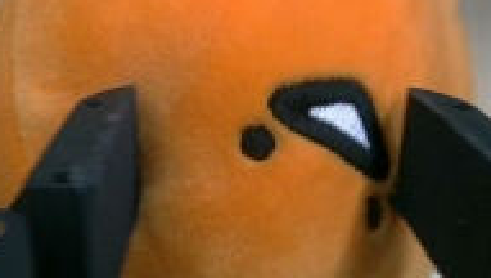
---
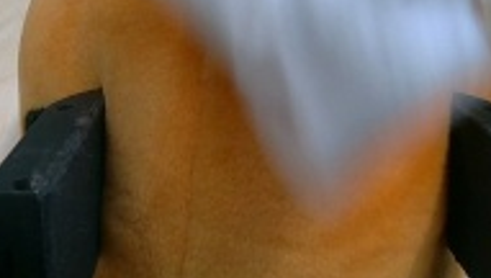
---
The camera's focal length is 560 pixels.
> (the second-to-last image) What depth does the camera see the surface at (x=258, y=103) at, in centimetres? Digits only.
9.4
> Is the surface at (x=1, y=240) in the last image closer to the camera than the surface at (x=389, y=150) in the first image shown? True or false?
true
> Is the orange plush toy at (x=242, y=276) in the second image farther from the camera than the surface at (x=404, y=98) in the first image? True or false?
false
